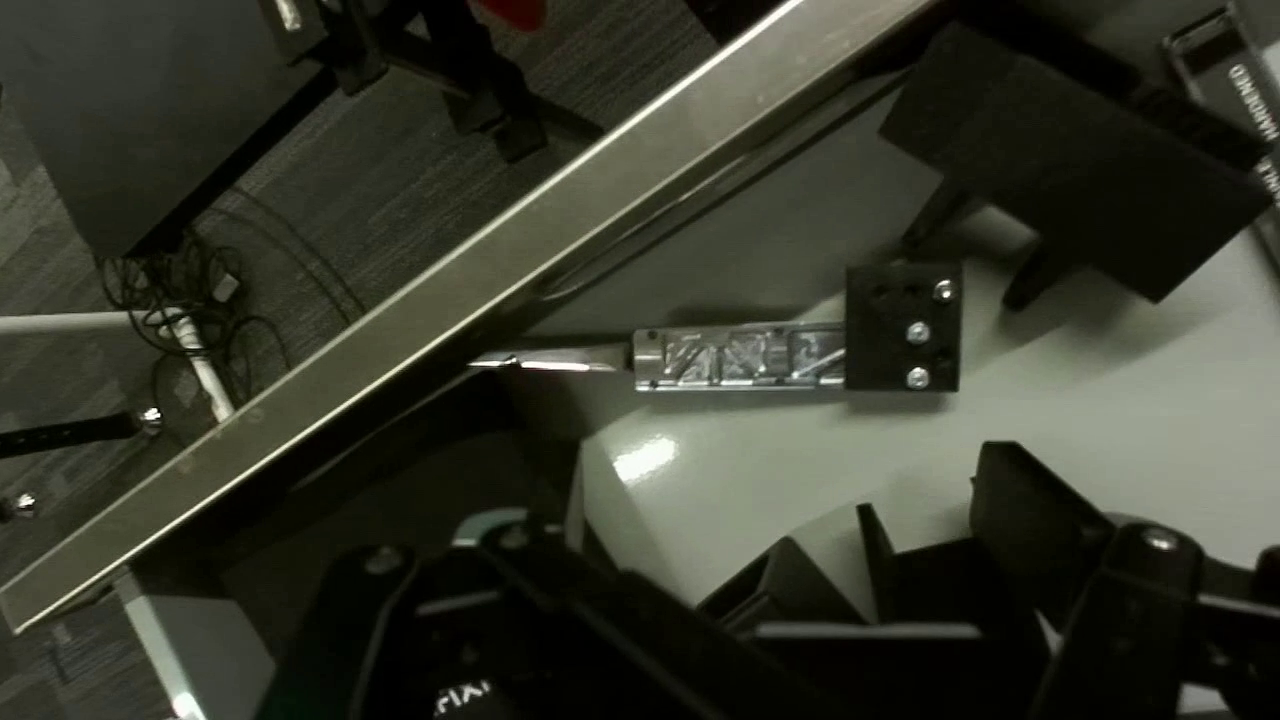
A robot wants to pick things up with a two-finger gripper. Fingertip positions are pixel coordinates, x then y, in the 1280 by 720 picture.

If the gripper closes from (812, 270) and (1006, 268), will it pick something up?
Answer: No

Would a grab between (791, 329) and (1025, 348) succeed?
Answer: Yes

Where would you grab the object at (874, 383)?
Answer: [[811, 323], [1003, 326]]

